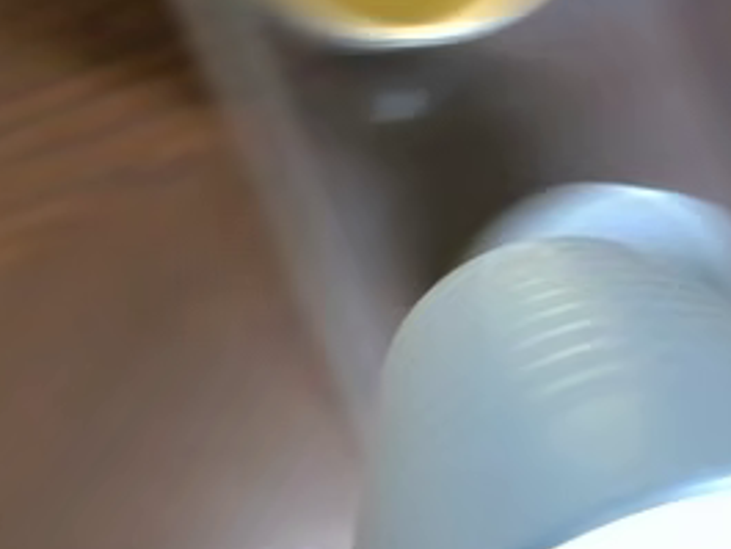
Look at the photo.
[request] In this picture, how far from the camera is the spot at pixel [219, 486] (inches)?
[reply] The camera is 12.7 inches from the spot at pixel [219, 486].
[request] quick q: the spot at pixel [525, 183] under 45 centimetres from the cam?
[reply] yes
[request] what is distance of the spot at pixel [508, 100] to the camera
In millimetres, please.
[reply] The camera is 340 millimetres from the spot at pixel [508, 100].
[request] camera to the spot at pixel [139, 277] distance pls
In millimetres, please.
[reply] I'd say 321 millimetres.
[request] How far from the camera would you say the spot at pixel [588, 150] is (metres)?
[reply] Depth: 0.344 metres.
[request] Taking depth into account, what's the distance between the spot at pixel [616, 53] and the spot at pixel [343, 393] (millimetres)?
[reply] roughly 164 millimetres
